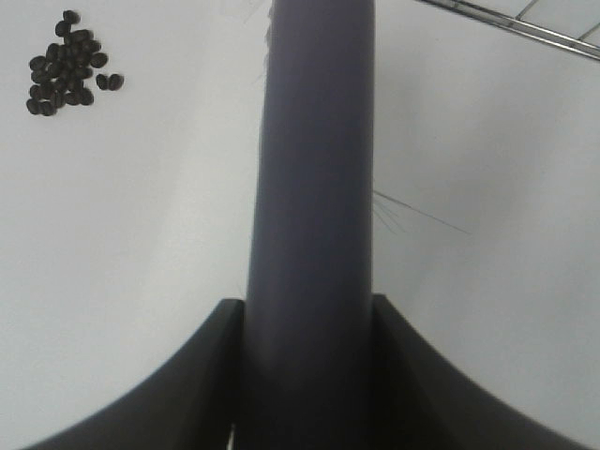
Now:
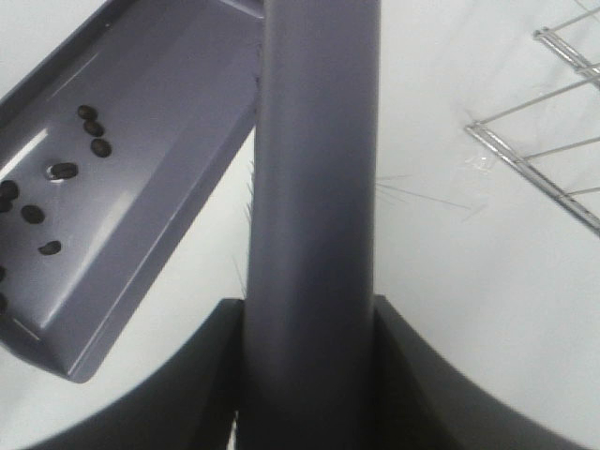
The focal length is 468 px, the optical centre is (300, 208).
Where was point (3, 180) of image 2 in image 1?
out of view
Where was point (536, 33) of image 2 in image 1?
out of view
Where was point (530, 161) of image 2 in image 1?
out of view
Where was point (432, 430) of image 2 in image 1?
on the gripper
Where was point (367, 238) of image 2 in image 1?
moved
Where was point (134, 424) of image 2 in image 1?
on the gripper
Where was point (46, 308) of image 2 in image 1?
out of view
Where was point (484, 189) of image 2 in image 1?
out of view
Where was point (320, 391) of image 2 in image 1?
moved
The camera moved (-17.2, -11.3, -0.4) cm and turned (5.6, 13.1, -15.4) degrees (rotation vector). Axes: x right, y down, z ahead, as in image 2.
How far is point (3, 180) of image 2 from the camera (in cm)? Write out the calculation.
Same point in image 1: out of view, so can't triangulate
Depth by eye: about 23.9 cm
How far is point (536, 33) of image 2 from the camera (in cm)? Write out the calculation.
Same point in image 1: out of view, so can't triangulate
Depth by eye: about 30.3 cm
